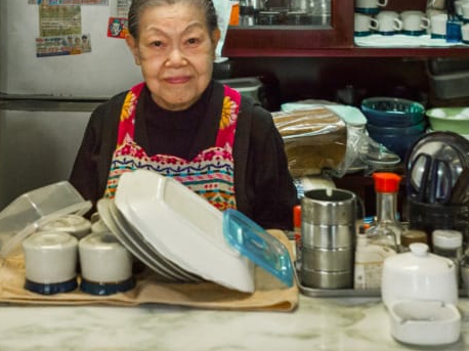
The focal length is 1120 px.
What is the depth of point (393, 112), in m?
5.109
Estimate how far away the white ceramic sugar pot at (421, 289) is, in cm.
196.1
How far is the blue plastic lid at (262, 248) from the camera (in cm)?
214.5
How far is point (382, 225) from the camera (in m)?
2.268
